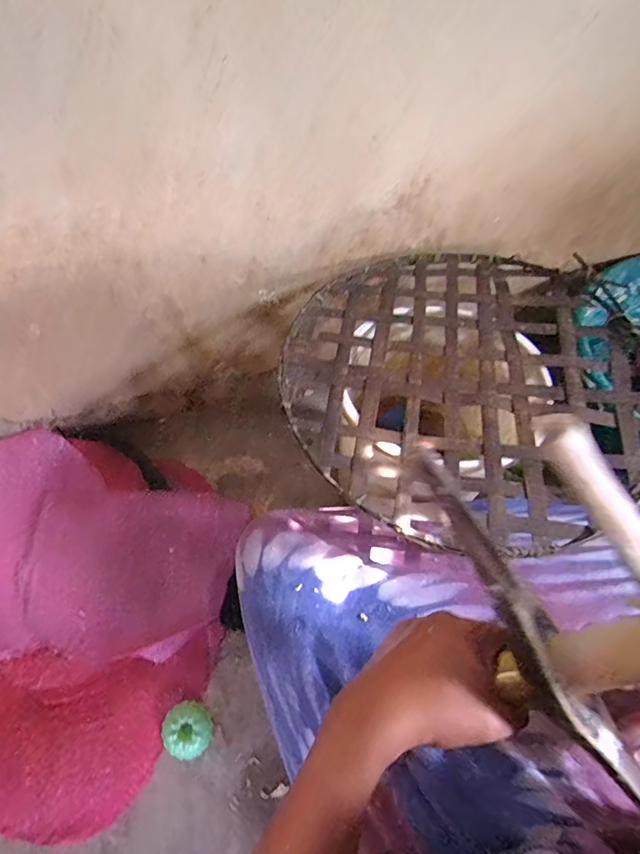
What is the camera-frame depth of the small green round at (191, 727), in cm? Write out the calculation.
Edge pixels: (187, 700), (187, 761)
Real span across the line of sight ≈ 7.3 cm
Span in pixels = 761 − 700 = 61 px
Focal length ≈ 480 px
Depth = focal length × real span / span in pixels = 480 × 7.3 / 61 = 57.4 cm
